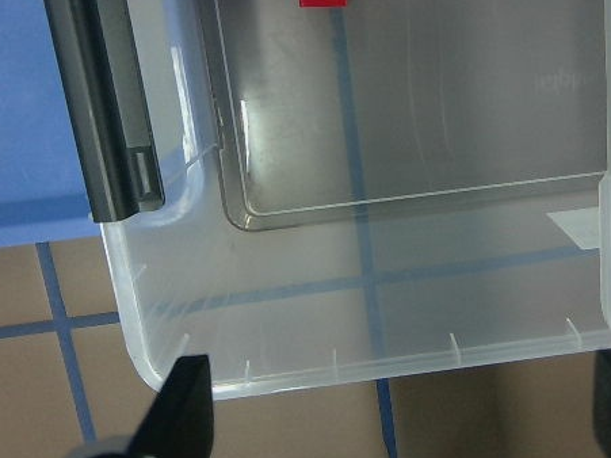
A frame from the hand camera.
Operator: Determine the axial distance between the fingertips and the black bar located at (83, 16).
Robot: 11.7 cm.
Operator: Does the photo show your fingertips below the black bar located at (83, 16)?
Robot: Yes.
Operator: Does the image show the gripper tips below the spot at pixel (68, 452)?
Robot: No.
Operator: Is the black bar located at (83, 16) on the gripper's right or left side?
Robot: Left.
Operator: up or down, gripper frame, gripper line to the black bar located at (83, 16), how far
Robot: 9.7 cm up.
